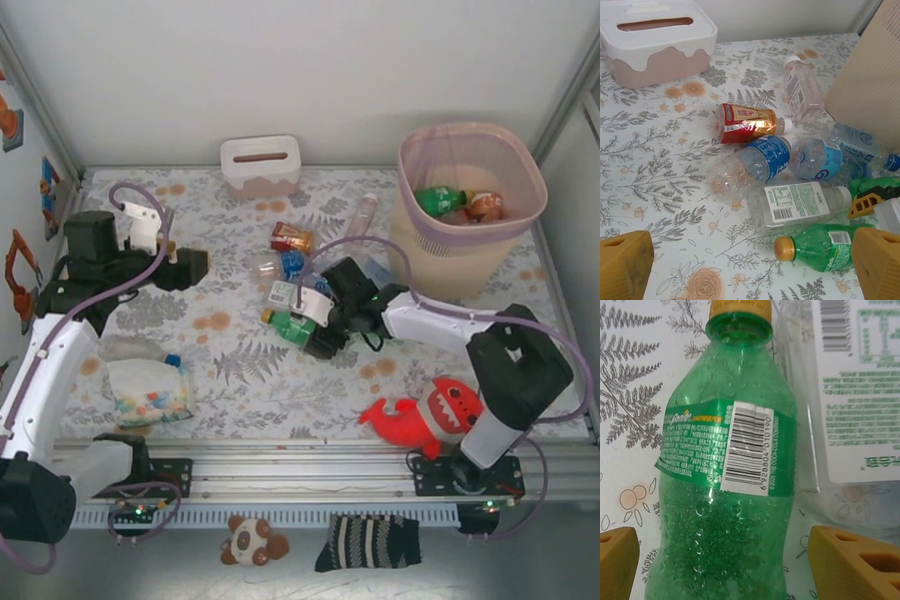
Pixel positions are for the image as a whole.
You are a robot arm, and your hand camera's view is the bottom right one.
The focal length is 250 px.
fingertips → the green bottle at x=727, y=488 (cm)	2.4
